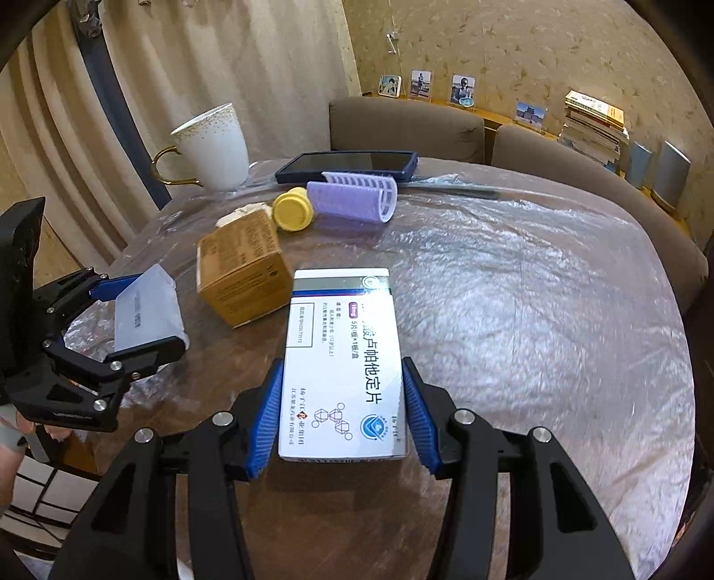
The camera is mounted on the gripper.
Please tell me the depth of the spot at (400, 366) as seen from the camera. approx. 4.1 inches
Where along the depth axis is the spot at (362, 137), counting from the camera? approx. 49.6 inches
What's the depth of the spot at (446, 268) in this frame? approx. 7.2 inches
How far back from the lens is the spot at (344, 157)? approx. 11.6 inches
